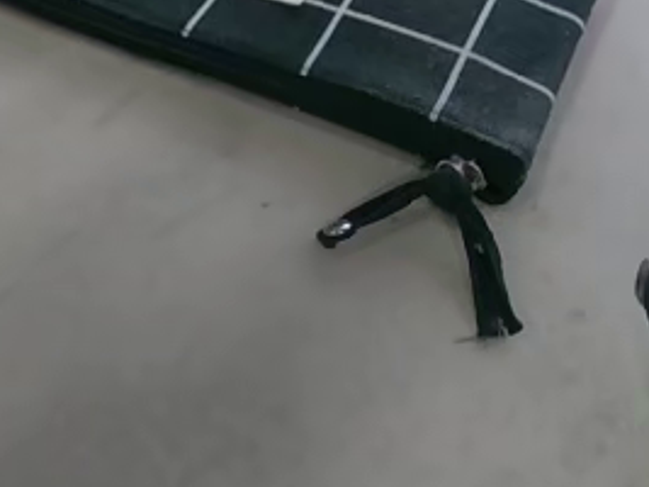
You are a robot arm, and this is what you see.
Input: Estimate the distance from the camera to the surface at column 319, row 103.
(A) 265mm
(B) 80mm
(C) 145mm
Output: A
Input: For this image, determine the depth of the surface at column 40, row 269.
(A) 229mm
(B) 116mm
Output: A
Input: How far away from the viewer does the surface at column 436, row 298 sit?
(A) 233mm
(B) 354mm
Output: A
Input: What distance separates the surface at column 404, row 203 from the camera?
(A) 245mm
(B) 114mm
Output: A
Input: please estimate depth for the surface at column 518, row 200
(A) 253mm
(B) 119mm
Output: A
